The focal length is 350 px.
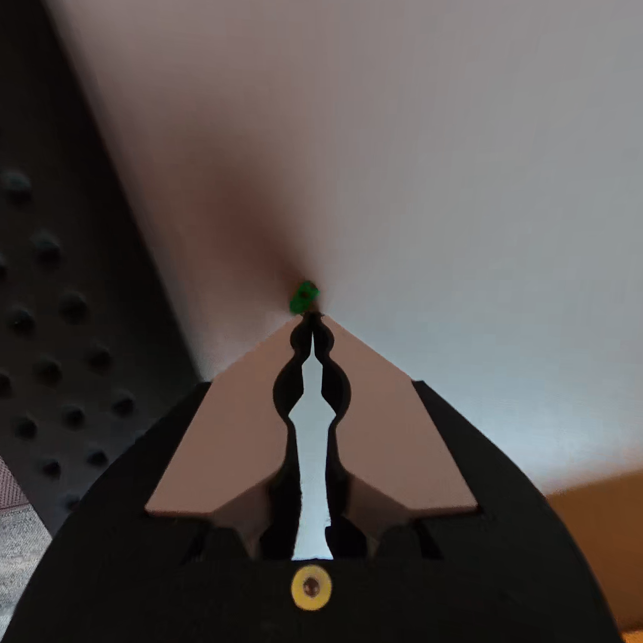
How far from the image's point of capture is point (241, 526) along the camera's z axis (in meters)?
0.065

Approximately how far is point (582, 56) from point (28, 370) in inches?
9.56

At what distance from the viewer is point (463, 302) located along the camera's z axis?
153 mm

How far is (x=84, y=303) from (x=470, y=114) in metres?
0.164

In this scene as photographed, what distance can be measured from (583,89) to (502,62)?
31mm

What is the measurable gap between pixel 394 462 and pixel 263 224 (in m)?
0.110

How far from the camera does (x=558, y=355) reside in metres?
0.157

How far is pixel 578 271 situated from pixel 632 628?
0.715ft

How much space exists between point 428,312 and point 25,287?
0.535ft

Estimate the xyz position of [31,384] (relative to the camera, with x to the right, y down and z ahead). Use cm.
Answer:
(-12.2, 2.7, 14.3)

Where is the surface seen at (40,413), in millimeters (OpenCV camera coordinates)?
(-121, 41, 146)

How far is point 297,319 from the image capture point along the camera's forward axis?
0.126m

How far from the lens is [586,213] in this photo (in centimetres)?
14.3

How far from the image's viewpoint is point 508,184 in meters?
0.142

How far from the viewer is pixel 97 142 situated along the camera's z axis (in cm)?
13.9

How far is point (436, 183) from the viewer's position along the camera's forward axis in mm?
142

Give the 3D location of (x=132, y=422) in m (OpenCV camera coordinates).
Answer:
(-0.082, 0.045, 0.146)

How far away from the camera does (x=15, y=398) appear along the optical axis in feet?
0.473
